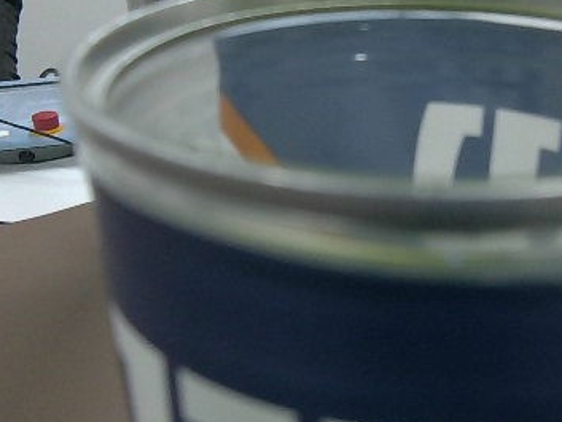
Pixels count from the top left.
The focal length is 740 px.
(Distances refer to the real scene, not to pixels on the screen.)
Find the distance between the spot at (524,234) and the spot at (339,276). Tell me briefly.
That's roughly 3.2 cm.
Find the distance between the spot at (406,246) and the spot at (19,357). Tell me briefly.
That's roughly 33.1 cm.
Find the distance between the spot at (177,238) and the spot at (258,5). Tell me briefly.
That's roughly 9.8 cm.
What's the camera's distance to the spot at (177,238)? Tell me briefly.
It's about 11.2 cm away.
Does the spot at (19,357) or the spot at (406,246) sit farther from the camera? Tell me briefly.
That's the spot at (19,357).
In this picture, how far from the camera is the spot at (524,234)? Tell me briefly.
Its depth is about 11.3 cm.
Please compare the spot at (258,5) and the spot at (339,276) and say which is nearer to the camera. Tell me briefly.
The spot at (339,276) is closer to the camera.
